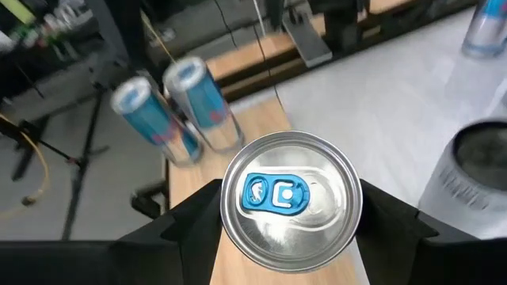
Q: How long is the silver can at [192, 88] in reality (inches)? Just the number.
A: 5.1
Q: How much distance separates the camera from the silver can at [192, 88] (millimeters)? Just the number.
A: 272
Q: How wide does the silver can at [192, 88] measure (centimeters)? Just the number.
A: 4.6
